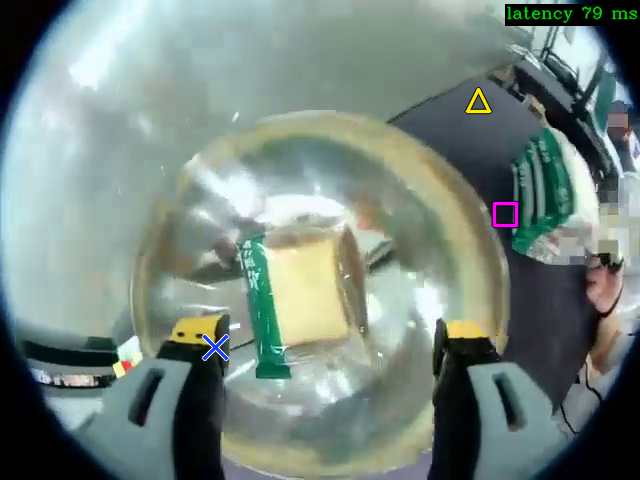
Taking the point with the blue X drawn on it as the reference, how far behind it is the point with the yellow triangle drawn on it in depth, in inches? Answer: 8.9
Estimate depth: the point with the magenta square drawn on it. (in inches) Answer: 8.8
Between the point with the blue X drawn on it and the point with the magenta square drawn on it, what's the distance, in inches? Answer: 13.9
